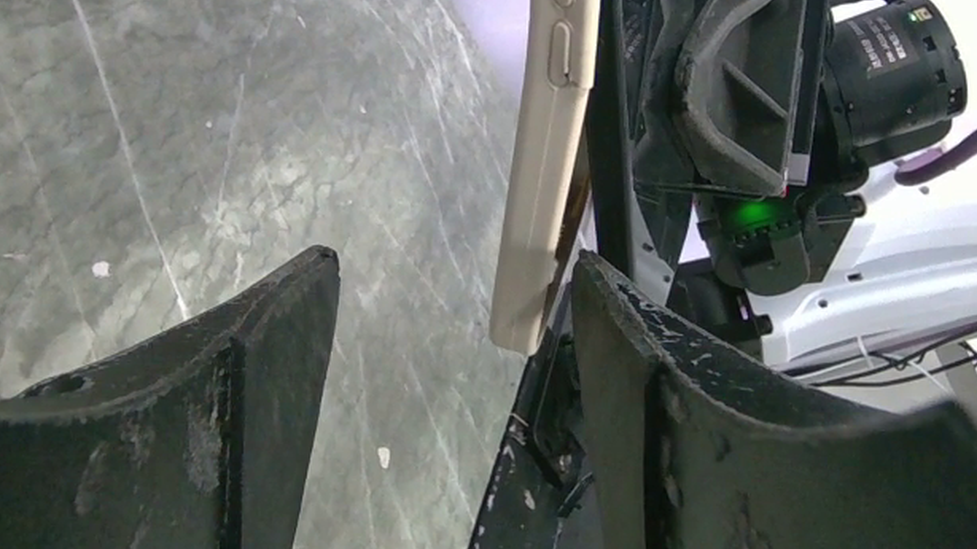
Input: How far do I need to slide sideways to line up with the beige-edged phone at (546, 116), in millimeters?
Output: 17 to the right
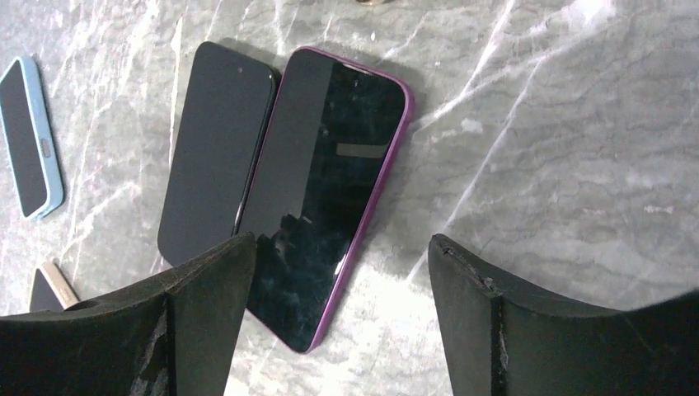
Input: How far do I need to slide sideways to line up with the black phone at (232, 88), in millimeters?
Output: 63 to the left
